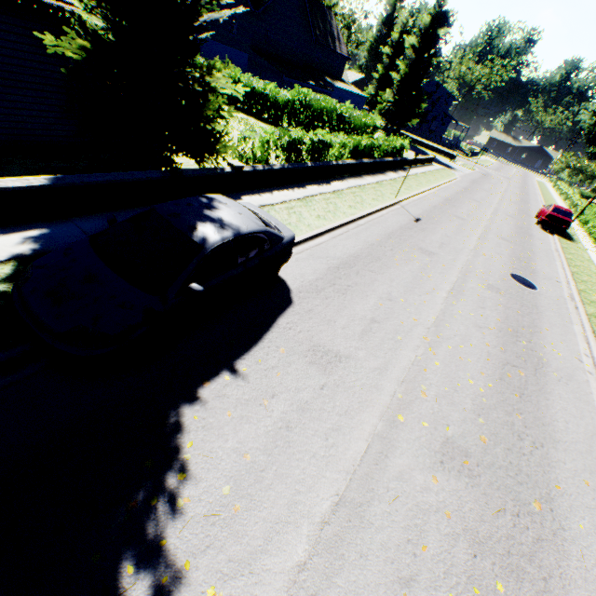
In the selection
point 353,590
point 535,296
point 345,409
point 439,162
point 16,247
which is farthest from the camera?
point 439,162

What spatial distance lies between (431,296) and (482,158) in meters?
75.3

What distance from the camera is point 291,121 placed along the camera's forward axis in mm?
23516

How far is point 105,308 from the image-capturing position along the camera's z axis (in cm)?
389

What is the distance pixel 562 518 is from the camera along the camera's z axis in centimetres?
459

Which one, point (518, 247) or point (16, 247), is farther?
point (518, 247)

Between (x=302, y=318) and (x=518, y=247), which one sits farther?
(x=518, y=247)

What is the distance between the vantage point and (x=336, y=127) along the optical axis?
840 inches

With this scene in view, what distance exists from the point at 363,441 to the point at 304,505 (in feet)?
4.41

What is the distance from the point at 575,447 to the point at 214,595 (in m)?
6.92

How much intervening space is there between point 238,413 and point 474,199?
26.3 m

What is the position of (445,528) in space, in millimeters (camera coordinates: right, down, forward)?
(1963, 3065, 3963)

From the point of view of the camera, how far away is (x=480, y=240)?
15133 millimetres

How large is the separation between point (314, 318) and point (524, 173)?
8862 cm

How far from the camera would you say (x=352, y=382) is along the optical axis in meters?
5.45

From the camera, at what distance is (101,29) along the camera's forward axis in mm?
7852

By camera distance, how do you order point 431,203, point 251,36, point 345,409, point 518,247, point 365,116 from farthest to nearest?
point 251,36 > point 365,116 > point 431,203 > point 518,247 > point 345,409

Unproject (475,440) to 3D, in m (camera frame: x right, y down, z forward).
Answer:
(3.13, 2.50, 5.25)

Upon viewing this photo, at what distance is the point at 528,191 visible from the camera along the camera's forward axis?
1631 inches

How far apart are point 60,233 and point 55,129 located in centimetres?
532

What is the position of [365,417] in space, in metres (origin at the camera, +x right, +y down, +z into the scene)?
(1.12, 1.98, 4.94)

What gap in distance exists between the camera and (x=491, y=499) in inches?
176

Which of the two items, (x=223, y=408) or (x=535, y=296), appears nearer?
(x=223, y=408)
